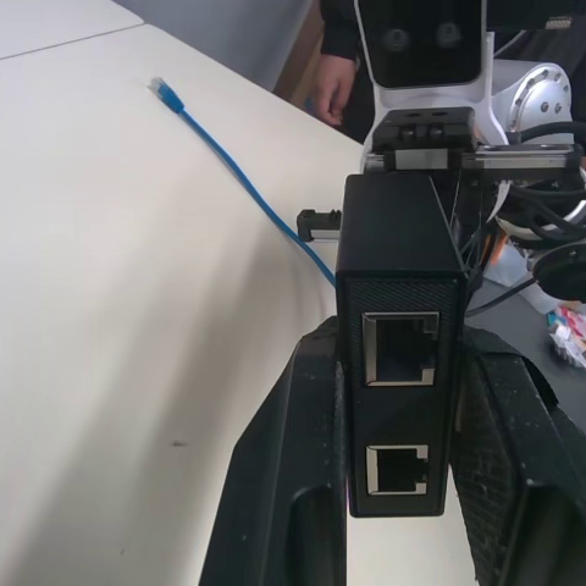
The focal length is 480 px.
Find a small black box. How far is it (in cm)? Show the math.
Pixel: (401, 286)
Endpoints: (340, 344), (457, 344)
Size in the image = 457 − 340 = 117 px
True size ≈ 1.9 cm
Distance = focal length × true size / size in the image = 480 × 1.9 / 117 = 7.8 cm
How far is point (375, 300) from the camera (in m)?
0.076
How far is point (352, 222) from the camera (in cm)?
8.9
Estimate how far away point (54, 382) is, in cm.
19.1
